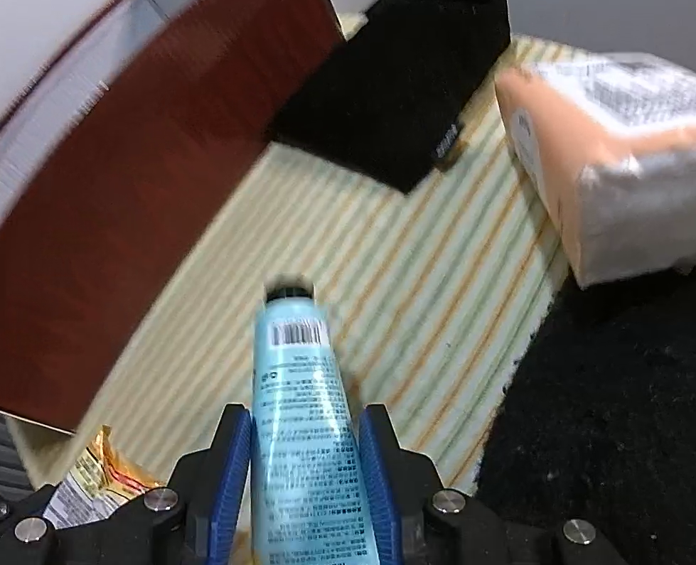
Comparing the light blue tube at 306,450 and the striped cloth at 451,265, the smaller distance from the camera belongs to the light blue tube.
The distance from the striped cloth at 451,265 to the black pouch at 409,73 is 0.11 m.
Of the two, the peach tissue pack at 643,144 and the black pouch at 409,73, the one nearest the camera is the peach tissue pack.
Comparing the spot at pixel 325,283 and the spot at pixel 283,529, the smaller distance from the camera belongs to the spot at pixel 283,529.
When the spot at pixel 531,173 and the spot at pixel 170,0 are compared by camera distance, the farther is the spot at pixel 170,0.
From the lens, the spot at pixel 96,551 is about 0.06 m away.
